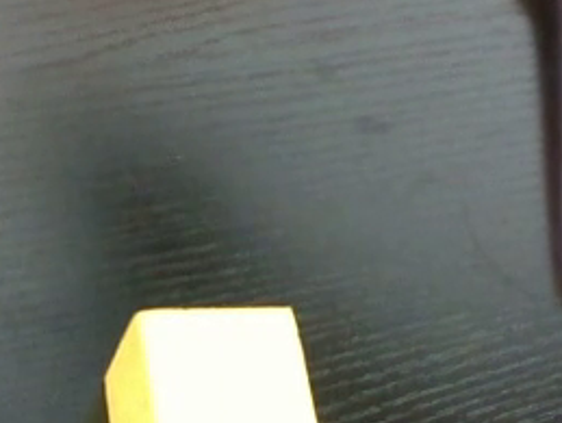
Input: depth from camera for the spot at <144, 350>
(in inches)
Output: approximately 11 inches
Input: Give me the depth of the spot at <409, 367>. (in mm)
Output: approximately 342 millimeters
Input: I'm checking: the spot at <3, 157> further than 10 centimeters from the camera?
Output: yes
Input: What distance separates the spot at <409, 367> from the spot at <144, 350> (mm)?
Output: approximately 92 millimeters
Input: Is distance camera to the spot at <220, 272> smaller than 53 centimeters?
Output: yes
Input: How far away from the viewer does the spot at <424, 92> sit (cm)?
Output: approximately 40 centimeters
